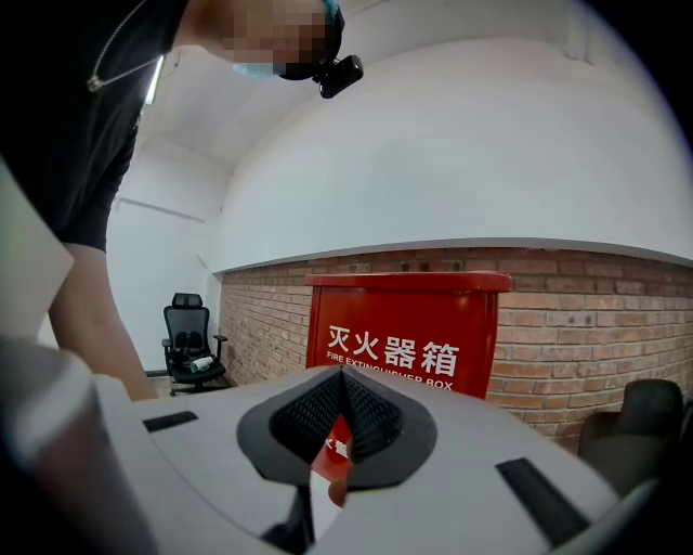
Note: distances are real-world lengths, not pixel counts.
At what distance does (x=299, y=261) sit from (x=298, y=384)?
100.6cm

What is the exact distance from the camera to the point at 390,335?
0.24 m

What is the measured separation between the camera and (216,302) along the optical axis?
6.337ft

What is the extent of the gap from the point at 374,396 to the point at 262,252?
1.17 meters

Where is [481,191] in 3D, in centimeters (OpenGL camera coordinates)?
(43.9, 30.2, -38.2)

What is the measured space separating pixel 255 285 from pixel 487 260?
62.12 inches

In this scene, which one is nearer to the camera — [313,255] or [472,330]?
[472,330]

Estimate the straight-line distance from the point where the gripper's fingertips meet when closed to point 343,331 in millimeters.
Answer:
190

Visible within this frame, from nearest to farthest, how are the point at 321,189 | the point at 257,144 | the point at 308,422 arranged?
the point at 308,422 → the point at 321,189 → the point at 257,144

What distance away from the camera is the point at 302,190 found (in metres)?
0.90

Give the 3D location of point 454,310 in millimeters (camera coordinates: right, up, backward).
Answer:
(149, -32, -193)

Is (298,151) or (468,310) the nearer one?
(468,310)

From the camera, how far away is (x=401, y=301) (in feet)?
0.78

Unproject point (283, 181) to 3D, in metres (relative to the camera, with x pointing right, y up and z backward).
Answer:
(-0.448, 0.791, -1.068)

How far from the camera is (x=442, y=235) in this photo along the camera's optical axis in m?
0.45

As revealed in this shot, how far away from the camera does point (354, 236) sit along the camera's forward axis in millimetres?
636

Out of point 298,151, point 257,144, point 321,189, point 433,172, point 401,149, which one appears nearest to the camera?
point 433,172

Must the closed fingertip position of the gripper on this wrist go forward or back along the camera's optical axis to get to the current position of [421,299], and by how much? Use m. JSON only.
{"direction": "forward", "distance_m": 0.115}

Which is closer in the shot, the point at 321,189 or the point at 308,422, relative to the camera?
the point at 308,422

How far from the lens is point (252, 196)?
4.565 ft

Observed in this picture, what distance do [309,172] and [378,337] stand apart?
1.06 meters

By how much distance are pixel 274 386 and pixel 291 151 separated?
1.62m

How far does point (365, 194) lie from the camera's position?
2.074 ft

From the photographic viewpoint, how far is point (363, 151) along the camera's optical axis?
673 mm

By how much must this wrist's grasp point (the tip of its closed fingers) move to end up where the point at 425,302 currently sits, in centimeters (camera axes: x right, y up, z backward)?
(12.4, 3.0, -11.1)

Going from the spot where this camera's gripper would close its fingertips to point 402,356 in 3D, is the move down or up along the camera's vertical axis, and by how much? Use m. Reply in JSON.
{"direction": "down", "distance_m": 0.051}

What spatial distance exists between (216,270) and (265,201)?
4.016 ft
